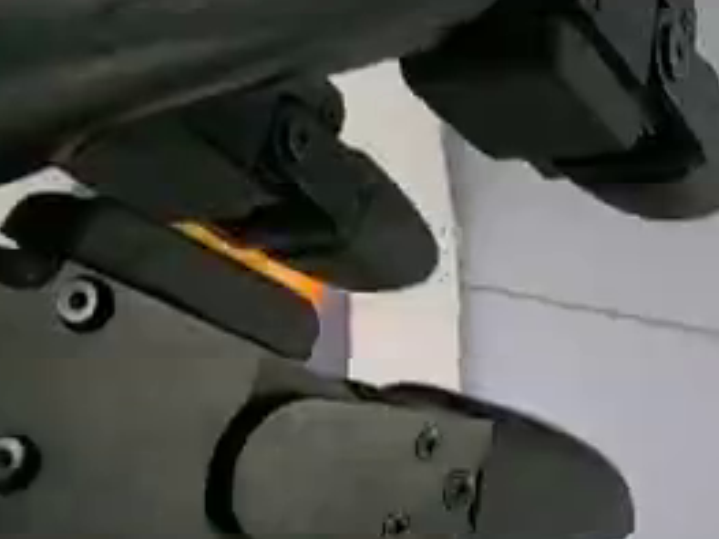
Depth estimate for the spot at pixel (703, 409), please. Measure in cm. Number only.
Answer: 66.5
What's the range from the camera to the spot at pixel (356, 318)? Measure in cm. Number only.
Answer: 53.3
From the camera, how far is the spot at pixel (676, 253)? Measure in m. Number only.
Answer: 0.625
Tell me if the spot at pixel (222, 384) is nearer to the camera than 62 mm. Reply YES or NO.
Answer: NO.
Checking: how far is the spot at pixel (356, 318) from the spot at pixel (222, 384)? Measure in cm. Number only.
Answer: 43.1
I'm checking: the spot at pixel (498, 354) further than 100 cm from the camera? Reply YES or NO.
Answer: NO.
